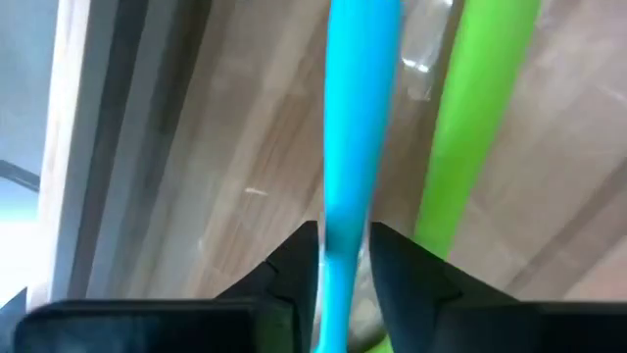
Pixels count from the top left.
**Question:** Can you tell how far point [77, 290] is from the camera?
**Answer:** 13.2cm.

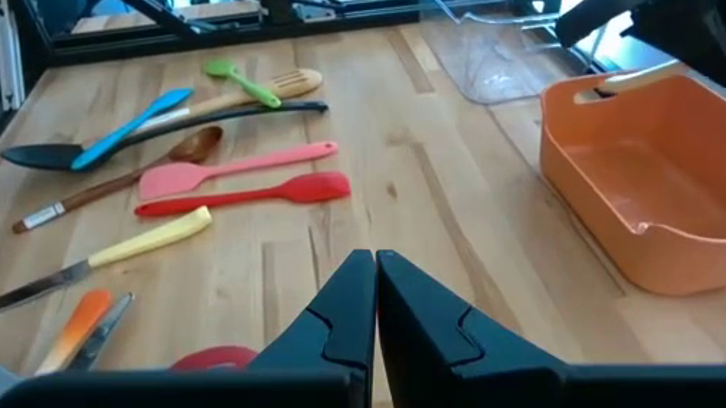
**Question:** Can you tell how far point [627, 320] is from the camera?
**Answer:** 35.2cm.

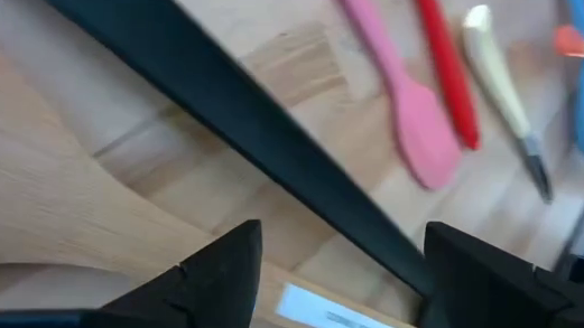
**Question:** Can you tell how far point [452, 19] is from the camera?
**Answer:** 19.8cm.

